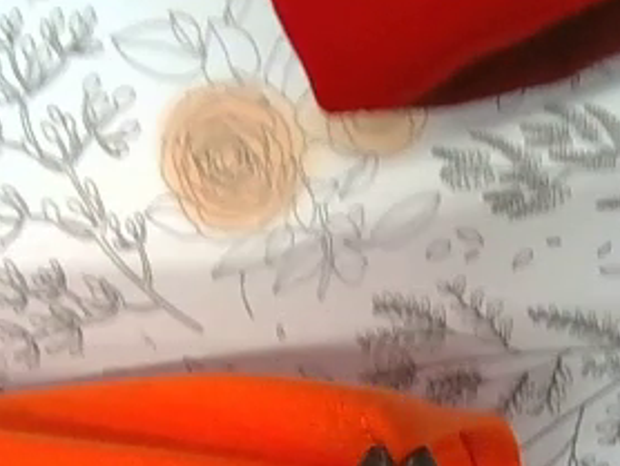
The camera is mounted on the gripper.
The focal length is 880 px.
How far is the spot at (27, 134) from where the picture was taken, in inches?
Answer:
10.0 in
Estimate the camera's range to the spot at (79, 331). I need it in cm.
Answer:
25.1 cm
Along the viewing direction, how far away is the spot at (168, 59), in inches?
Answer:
9.6 in
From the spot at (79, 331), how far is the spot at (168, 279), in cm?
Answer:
3.1 cm
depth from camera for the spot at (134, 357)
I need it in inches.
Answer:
9.7 in
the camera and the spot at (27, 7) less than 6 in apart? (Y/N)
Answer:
N
